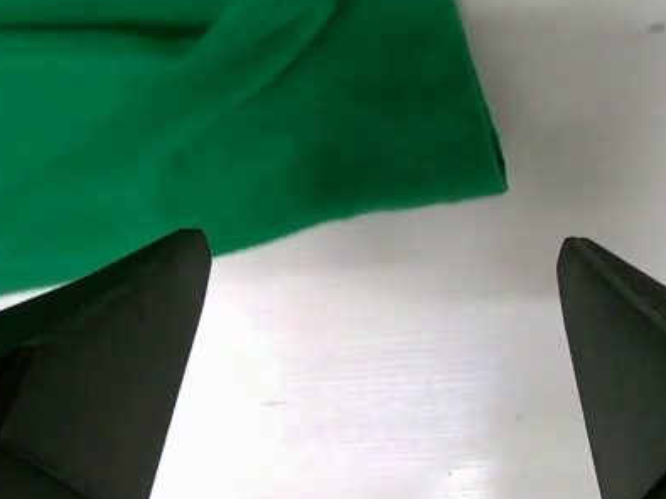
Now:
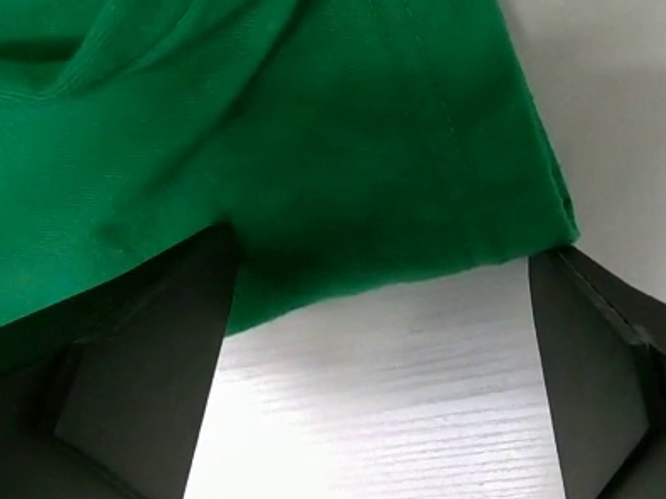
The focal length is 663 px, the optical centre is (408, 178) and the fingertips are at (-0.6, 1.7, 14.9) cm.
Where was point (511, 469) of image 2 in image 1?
[454, 371]
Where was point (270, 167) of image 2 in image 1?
[290, 119]
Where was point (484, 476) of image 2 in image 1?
[433, 376]
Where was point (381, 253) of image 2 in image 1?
[367, 191]
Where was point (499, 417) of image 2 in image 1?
[446, 324]
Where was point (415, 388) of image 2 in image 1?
[381, 296]
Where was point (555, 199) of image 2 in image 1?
[489, 152]
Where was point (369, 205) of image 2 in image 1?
[358, 150]
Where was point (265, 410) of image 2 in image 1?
[255, 309]
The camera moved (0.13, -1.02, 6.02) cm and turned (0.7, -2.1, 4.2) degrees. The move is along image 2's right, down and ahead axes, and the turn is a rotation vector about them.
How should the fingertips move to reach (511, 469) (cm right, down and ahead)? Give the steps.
In image 1: (454, 371)
Lens distortion: small
Corrected for the turn = (454, 371) rotated by (-0.7, 2.1, -4.2) degrees = (493, 376)
Parallax in y = 376 − 469 = -93 px
Pixels from centre = 376 − 178 = 198 px
Depth = (focal length × move down − pixels from centre × move ahead) ÷ parallax = (663 × (-1.02) − 198 × 6.02) ÷ (-93) = (-676.26 − 1191.96) ÷ (-93) = -1868.22 ÷ (-93) = 20.1 cm
Right of the camera = (x − centre x) × depth ÷ focal length = (511 − 408) × 20.1 ÷ 663 = 3.1 cm
Down from the camera = (y − centre y) × depth ÷ focal length = (469 − 178) × 20.1 ÷ 663 = 8.8 cm
Offset = (right, down, depth) − fingertips = (3.1, 8.8, 20.1) − (-0.6, 1.7, 14.9) = (3.7, 7.1, 5.2) cm
Between the fingers? no
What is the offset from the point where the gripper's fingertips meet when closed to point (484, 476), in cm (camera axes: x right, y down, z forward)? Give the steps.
In image 1: (433, 376)
Lens distortion: small
Corrected for the turn = (433, 376) rotated by (-0.7, 2.1, -4.2) degrees = (472, 382)
Parallax in y = 382 − 476 = -94 px
Pixels from centre = 382 − 178 = 204 px
Depth = (focal length × move down − pixels from centre × move ahead) ÷ parallax = (663 × (-1.02) − 204 × 6.02) ÷ (-94) = (-676.26 − 1228.08) ÷ (-94) = -1904.34 ÷ (-94) = 20.3 cm
Right of the camera = (x − centre x) × depth ÷ focal length = (484 − 408) × 20.3 ÷ 663 = 2.3 cm
Down from the camera = (y − centre y) × depth ÷ focal length = (476 − 178) × 20.3 ÷ 663 = 9.1 cm
Offset = (right, down, depth) − fingertips = (2.3, 9.1, 20.3) − (-0.6, 1.7, 14.9) = (2.9, 7.4, 5.4) cm
Between the fingers? no
